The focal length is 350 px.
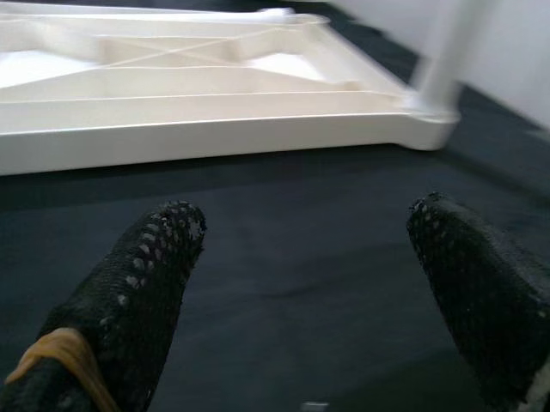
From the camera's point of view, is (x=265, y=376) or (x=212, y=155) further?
(x=212, y=155)

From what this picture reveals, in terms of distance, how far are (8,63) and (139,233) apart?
427mm

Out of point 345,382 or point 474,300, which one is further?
point 345,382

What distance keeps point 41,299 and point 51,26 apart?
381mm

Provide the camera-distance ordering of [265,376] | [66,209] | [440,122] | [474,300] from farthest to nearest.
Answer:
[440,122] → [66,209] → [265,376] → [474,300]

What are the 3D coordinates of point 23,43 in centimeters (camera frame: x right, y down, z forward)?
(-29.9, -18.6, 41.1)

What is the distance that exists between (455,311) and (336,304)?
0.476ft

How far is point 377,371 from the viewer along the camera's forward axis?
0.186 meters

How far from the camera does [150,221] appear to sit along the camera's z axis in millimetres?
80

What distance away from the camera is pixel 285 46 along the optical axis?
0.510 meters

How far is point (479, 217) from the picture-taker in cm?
7.9

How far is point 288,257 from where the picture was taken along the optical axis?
24.2 centimetres

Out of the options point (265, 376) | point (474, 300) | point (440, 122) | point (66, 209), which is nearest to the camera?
point (474, 300)

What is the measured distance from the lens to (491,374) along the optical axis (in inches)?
2.65

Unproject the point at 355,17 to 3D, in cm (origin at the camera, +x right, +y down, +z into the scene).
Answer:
(19.1, -44.3, 84.0)

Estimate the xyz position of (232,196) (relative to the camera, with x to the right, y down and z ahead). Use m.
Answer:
(-0.035, -0.003, 0.281)

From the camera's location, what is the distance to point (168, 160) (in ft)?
0.962

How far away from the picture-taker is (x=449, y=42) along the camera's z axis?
312 mm

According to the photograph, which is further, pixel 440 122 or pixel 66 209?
pixel 440 122

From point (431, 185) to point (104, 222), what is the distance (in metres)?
0.287

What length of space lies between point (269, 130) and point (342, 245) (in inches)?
4.61

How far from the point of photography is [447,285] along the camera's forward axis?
3.19 inches
